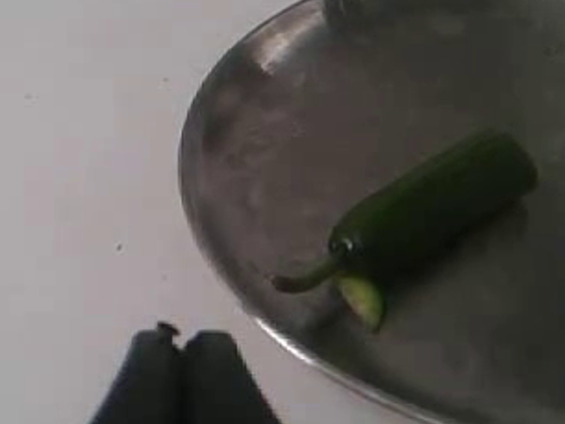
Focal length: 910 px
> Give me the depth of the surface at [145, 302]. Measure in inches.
It's roughly 12.2 in from the lens.
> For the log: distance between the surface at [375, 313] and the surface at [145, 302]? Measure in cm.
It's about 7.6 cm.
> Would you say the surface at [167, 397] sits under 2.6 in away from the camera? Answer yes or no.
no
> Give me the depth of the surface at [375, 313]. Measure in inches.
Estimated at 11.9 in.
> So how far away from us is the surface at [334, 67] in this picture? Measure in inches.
Maybe 15.9 in.
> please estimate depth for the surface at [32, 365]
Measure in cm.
Roughly 29.1 cm from the viewpoint.
